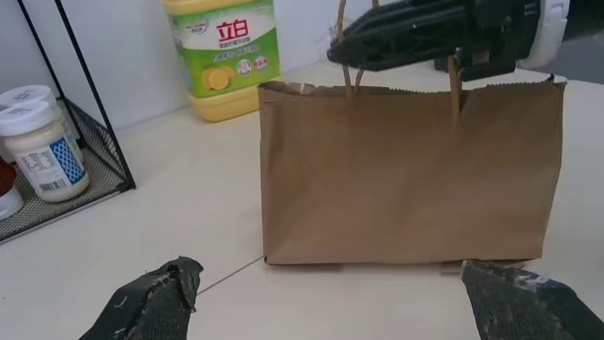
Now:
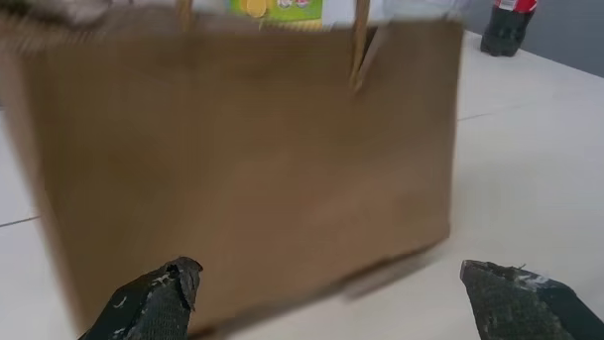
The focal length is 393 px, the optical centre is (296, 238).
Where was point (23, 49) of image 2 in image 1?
moved
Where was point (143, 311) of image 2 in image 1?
on the gripper
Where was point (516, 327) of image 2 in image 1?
on the gripper
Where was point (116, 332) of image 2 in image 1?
on the gripper
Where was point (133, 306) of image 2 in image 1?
on the gripper
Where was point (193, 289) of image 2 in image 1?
on the gripper
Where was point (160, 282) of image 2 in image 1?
on the gripper
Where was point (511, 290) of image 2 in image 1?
on the gripper
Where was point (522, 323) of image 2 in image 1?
on the gripper
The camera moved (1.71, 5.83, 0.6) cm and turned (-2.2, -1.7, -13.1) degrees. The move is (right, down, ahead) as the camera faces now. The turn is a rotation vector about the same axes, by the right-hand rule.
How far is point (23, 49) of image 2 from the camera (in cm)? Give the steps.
Same point in image 1: it moved, so can't triangulate
Depth by eye ≈ 12.0 cm
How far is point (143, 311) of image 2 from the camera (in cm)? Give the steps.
Same point in image 1: it moves with the camera, so can't triangulate
Depth by eye ≈ 7.1 cm
